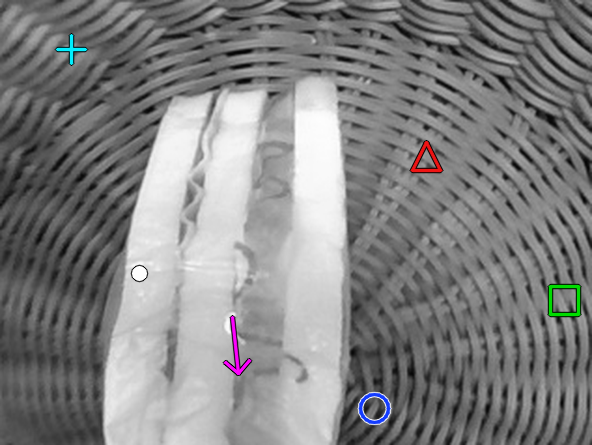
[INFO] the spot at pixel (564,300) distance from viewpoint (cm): 23
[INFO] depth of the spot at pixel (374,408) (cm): 24
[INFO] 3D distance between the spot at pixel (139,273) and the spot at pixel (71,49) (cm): 10
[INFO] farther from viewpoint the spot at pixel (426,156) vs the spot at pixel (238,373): spot at pixel (426,156)
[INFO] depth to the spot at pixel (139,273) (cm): 15
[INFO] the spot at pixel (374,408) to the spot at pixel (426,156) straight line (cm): 8
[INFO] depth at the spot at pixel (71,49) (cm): 22
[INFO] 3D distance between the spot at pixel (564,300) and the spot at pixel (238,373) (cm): 13
